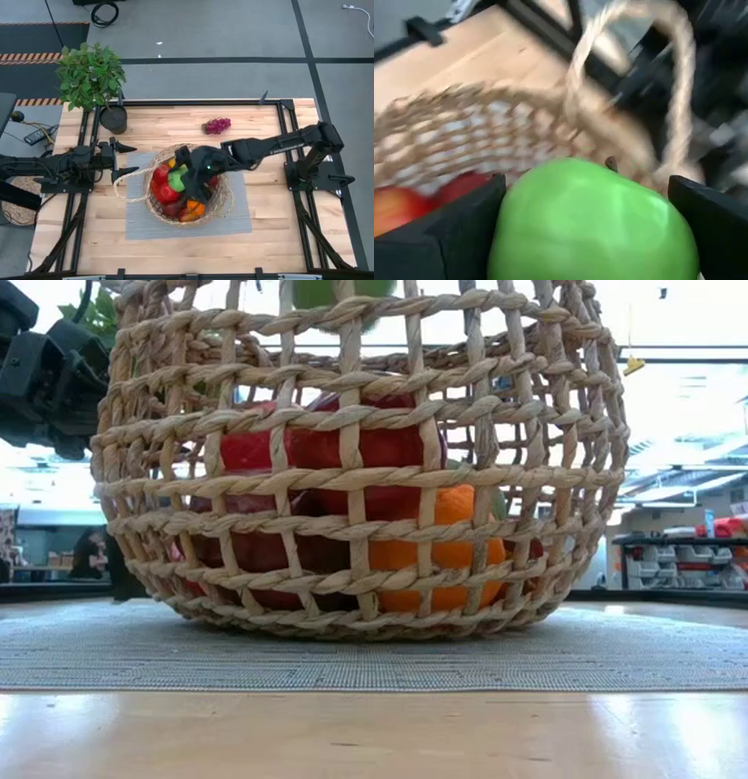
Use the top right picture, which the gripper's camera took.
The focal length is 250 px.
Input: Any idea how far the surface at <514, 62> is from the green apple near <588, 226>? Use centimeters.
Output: Taking depth into account, the surface at <514, 62> and the green apple near <588, 226> are 43 centimeters apart.
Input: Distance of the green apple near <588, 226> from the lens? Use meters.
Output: The range from the camera to the green apple near <588, 226> is 0.07 meters.
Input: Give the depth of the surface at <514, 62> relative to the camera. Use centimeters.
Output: The surface at <514, 62> sits 46 centimeters from the camera.
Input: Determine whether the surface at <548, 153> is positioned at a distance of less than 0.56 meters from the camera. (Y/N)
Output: Y
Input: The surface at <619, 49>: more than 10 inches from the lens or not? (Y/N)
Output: Y
